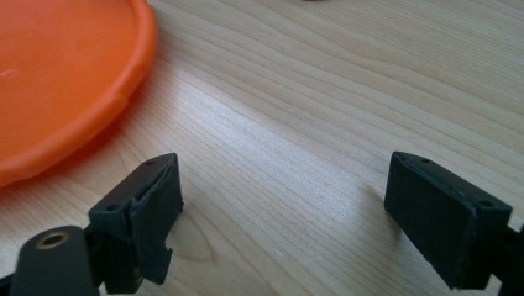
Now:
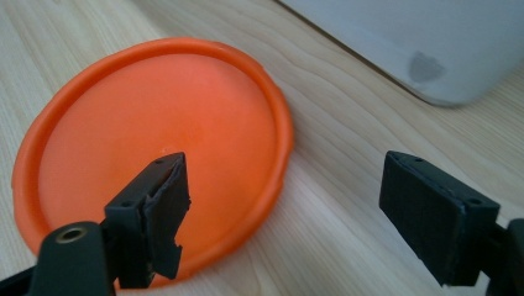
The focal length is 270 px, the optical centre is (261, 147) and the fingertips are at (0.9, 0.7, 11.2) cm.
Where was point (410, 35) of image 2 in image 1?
out of view
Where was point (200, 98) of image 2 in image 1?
[62, 16]
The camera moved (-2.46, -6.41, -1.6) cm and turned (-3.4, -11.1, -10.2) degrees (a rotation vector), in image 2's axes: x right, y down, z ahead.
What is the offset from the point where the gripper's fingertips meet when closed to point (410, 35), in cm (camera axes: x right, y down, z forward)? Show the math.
In image 1: out of view, so can't triangulate
Depth by eye ≈ 14.0 cm
Right of the camera = (x − centre x) × depth / focal length = (410 − 261) × 14.0 / 270 = 7.7 cm
Down from the camera = (y − centre y) × depth / focal length = (35 − 147) × 14.0 / 270 = -5.8 cm
Offset = (right, down, depth) − fingertips = (7.7, -5.8, 14.0) − (0.9, 0.7, 11.2) = (6.8, -6.5, 2.8) cm
Between the fingers? no
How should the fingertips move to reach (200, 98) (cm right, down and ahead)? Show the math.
In image 1: (62, 16)
Lens distortion: small
Corrected for the turn = (62, 16) rotated by (3.4, 11.1, 10.2) degrees = (153, -16)
Shift in y = -16 − 98 = -114 px
Pixels from centre = -16 − 147 = -163 px
Depth = (focal length × move down − pixels from centre × move ahead) / shift = (270 × (-6.41) − (-163) × (-1.6)) / (-114) = (-1730.7 − 260.8) / (-114) = -1991.5 / (-114) = 17.5 cm
Right of the camera = (x − centre x) × depth / focal length = (200 − 261) × 17.5 / 270 = -4.0 cm
Down from the camera = (y − centre y) × depth / focal length = (98 − 147) × 17.5 / 270 = -3.2 cm
Offset = (right, down, depth) − fingertips = (-4.0, -3.2, 17.5) − (0.9, 0.7, 11.2) = (-4.9, -3.9, 6.3) cm
Between the fingers? no
